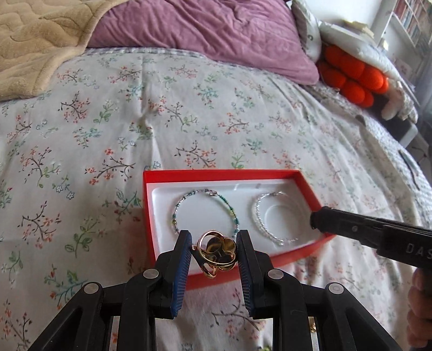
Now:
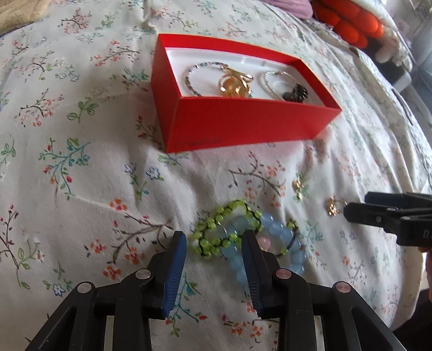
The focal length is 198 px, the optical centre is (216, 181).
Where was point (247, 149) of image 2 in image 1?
[233, 287]
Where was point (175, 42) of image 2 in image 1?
[160, 178]
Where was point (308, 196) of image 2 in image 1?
hidden
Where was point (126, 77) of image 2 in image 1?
[119, 203]
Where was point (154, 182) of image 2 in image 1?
hidden
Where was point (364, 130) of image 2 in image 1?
hidden
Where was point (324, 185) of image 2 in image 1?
hidden
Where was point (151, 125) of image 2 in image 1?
[141, 269]
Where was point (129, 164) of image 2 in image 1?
hidden
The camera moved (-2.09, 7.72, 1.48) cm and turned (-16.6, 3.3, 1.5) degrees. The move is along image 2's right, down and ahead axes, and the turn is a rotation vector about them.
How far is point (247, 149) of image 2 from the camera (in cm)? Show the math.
In image 1: (233, 287)
Lens distortion: too large to triangulate
Estimated depth ≈ 17.2 cm
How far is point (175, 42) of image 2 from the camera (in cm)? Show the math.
In image 1: (160, 178)
Lens distortion: too large to triangulate
Estimated depth ≈ 14.2 cm
